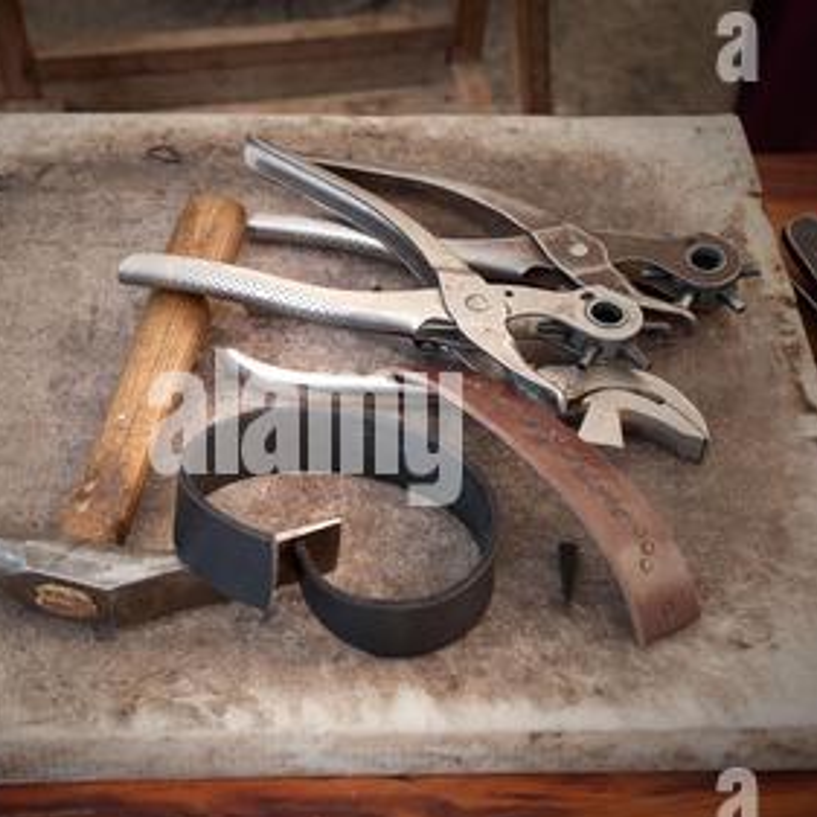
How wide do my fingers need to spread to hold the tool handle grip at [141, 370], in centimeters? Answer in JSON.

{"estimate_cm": 2.6}

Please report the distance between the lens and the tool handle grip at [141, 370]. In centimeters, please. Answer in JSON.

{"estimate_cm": 103.7}

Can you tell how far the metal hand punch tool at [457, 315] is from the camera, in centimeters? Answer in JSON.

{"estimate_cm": 103.0}

